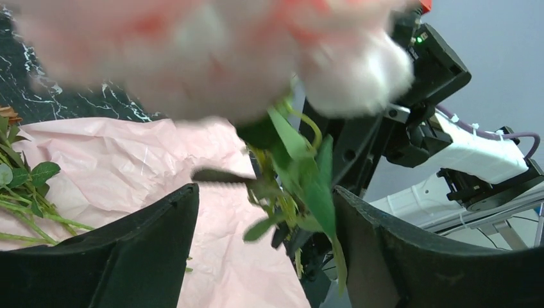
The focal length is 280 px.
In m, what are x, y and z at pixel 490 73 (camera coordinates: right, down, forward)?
(0.479, -0.179, 0.587)

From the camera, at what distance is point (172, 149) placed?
0.559 metres

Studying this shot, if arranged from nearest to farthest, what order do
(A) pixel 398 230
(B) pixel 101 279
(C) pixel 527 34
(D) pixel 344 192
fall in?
(B) pixel 101 279 → (A) pixel 398 230 → (D) pixel 344 192 → (C) pixel 527 34

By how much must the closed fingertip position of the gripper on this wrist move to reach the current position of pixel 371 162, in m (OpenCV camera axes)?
(0.086, -0.013, 0.074)

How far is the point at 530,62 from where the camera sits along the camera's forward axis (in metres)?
0.549

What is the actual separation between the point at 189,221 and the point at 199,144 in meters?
0.499

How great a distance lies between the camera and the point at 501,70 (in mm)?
578

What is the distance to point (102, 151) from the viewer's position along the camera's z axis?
453 mm

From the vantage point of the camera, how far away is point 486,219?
19.79 inches

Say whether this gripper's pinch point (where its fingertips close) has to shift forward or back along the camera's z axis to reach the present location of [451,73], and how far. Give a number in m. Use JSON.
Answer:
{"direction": "forward", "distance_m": 0.073}

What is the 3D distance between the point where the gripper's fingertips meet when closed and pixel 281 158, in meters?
0.019

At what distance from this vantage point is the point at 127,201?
444 millimetres

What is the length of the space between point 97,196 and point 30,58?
27.8cm

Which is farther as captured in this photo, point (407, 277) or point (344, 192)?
point (344, 192)

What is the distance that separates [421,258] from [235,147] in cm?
62.8

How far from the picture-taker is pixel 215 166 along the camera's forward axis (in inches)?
23.85

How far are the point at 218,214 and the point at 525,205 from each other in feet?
1.797

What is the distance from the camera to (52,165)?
35.1 cm

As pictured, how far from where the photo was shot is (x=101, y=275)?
0.207 ft

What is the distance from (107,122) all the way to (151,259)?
45.7 cm

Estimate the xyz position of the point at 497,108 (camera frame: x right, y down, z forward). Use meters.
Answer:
(0.510, -0.106, 0.606)

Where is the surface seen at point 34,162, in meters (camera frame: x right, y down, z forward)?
(-0.333, 0.008, 0.393)

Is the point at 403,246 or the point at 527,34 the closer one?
the point at 403,246

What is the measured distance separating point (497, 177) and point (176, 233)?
0.480 meters

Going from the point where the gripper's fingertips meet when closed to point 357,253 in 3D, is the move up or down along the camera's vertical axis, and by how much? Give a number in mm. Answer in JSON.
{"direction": "down", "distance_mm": 18}

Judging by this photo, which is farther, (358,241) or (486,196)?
(486,196)

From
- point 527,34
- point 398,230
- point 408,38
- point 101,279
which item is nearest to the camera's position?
point 101,279
